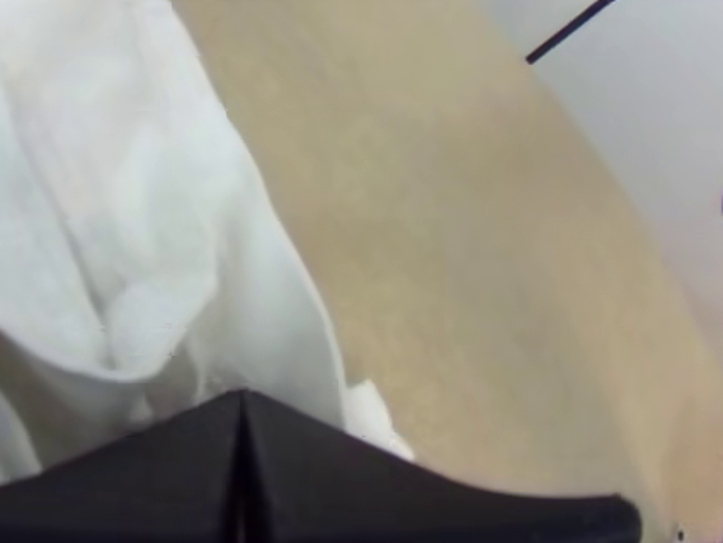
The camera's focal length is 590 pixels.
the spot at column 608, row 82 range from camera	1.404 m
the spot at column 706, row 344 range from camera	0.469 m
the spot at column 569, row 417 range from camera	0.283 m
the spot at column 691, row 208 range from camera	1.416 m
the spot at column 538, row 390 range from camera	0.273 m
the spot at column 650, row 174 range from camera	1.449 m
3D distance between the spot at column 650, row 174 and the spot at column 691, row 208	0.149 m
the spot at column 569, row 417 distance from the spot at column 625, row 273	0.151 m
